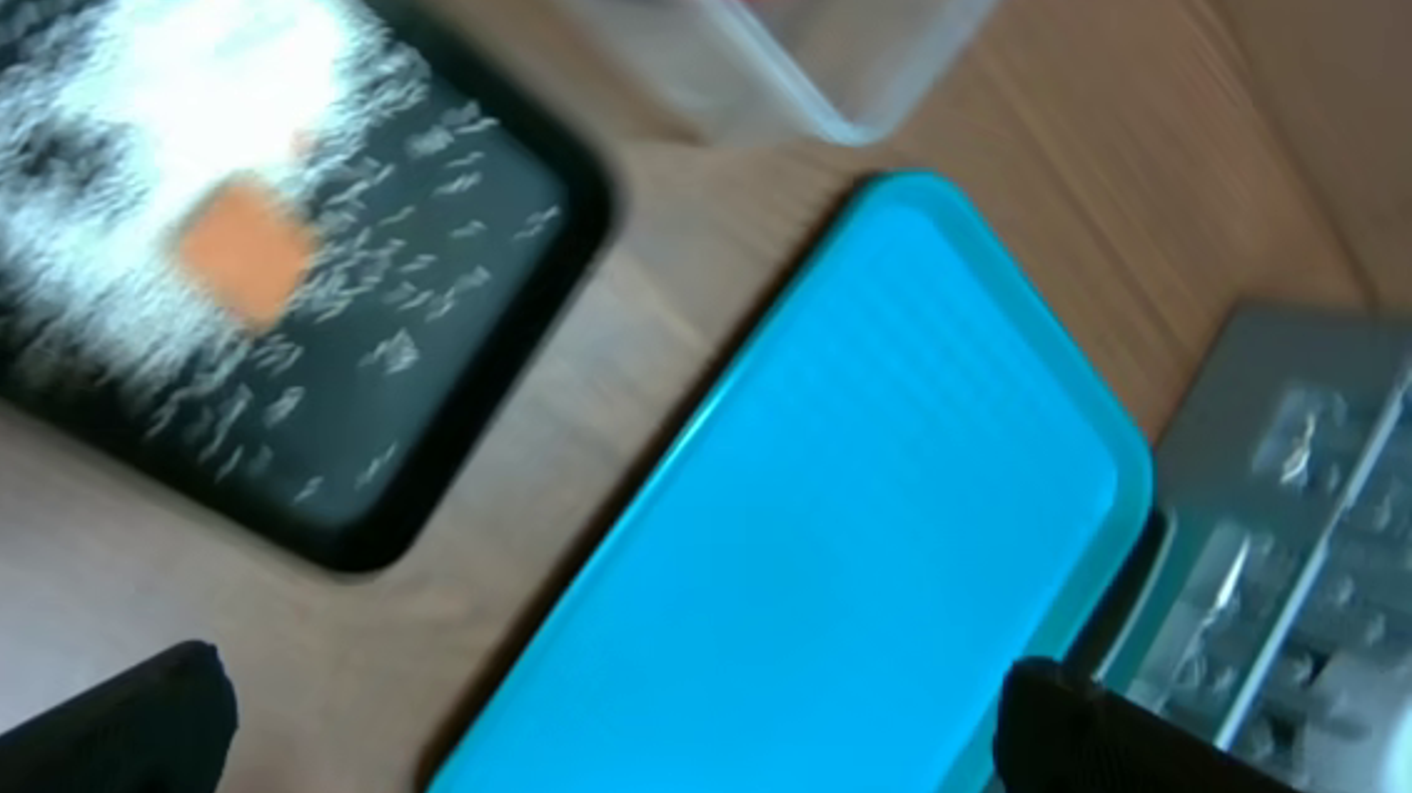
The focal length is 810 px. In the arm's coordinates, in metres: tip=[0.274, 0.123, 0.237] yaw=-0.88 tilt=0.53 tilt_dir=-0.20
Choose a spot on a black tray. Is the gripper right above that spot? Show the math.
Black tray: at (333, 480)
Going straight down, the gripper lands at: (354, 408)
Error right in the picture ≈ -0.009 m
Error up in the picture ≈ -0.028 m
Picture right, in the arm's axes = (cos(yaw), sin(yaw)) = (cos(-0.88), sin(-0.88)) = (0.637, -0.771)
Picture up, in the arm's axes = (-sin(yaw), cos(yaw)) = (0.771, 0.637)
Move = error right × picture right + error up × picture up = -0.009 × (0.637, -0.771) + (-0.028) × (0.771, 0.637) = (-0.027, -0.011) m
Target = tip + move = (0.274, 0.123) + (-0.027, -0.011) = (0.247, 0.112) m
Distance to move = √((-0.027)² + (-0.011)²) = 0.029 m
Lined up (within 0.02 m)? 0.029 ≥ 0.02, so no
